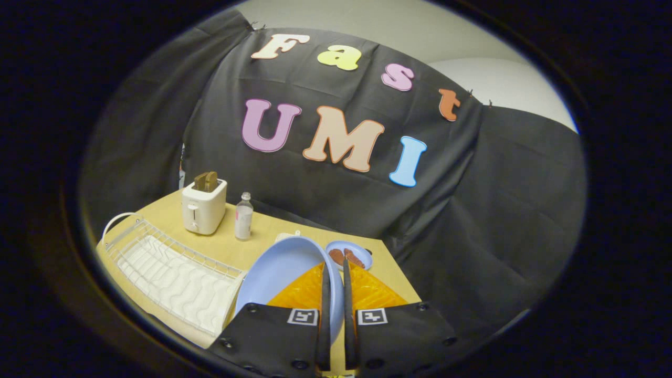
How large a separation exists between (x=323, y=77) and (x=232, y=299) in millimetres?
1058

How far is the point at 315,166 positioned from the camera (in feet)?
2.672

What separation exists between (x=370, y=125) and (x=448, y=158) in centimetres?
50.7

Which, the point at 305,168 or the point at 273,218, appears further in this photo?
the point at 305,168

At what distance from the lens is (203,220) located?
1.398 feet

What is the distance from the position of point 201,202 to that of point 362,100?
85.8 cm

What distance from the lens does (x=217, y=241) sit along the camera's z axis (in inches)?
18.36

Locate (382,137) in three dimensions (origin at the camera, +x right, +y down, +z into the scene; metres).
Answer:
(0.220, -0.336, 0.807)

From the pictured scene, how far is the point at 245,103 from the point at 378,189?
883 mm

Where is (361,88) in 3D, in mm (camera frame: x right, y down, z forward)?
(115, -624, 711)

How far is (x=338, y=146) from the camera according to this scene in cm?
79.5

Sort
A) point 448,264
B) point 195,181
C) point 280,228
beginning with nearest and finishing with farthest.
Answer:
point 195,181 < point 280,228 < point 448,264

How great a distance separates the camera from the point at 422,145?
32.70 inches

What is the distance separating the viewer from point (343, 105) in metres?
0.733

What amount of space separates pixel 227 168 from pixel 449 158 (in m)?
1.244

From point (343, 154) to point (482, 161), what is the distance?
86.2 centimetres

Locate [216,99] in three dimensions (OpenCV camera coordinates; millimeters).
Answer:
(-675, -607, 605)

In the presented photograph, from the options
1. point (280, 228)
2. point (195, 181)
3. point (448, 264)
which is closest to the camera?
point (195, 181)

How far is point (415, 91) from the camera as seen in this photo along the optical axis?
0.727 meters

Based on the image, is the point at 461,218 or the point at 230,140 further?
the point at 461,218

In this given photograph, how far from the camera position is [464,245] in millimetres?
740

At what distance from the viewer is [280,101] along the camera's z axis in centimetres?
69.0

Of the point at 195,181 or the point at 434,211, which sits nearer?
the point at 195,181
